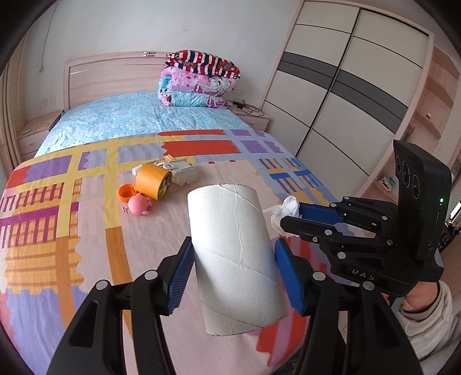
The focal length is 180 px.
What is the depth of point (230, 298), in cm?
8.5
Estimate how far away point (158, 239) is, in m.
0.212
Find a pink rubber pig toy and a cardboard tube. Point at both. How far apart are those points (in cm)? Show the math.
Pink rubber pig toy: at (138, 203), depth ≈ 21.3 cm
Cardboard tube: at (236, 267), depth ≈ 9.4 cm
Difference in the image plane ≈ 13.5 cm
Depth difference = 21.3 - 9.4 = 11.9 cm
Straight-line distance = √(difference in the image plane² + depth difference²) = √(13.5² + 11.9²) = 18.0 cm
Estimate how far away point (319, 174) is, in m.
1.741
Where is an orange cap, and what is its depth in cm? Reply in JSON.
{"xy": [127, 190], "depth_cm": 23.6}
